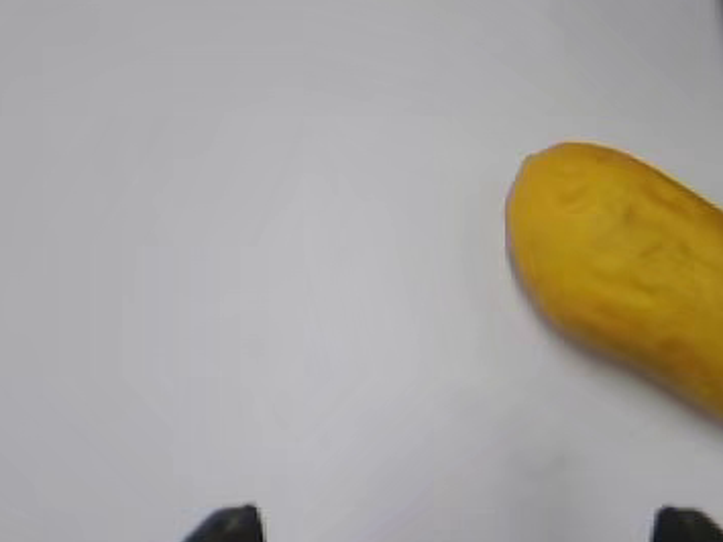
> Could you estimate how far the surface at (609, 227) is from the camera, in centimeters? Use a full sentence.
The surface at (609, 227) lies at roughly 33.2 centimeters from the camera.
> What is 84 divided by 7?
84 divided by 7 is 12.
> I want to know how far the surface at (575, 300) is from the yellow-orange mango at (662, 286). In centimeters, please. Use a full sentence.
The direct distance between the surface at (575, 300) and the yellow-orange mango at (662, 286) works out to 3.0 centimeters.
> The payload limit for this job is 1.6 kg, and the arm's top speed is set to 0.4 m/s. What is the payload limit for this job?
1.6 kg
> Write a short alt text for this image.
A yellow-orange fruit-like object on a pale grey surface, seen from a gripper camera.
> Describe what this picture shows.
A rounded, elongated yellow-orange object that looks like a fruit lies on a plain pale grey surface, with dark gripper tips at the bottom edge.
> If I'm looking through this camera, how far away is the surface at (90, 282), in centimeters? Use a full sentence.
The surface at (90, 282) lies at roughly 39.5 centimeters from the camera.
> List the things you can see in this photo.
Yellow-orange fruit-like object, pale surface, dark gripper tips
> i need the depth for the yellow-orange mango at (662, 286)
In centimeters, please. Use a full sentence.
The estimated depth of the yellow-orange mango at (662, 286) from the camera is 32.3 centimeters.
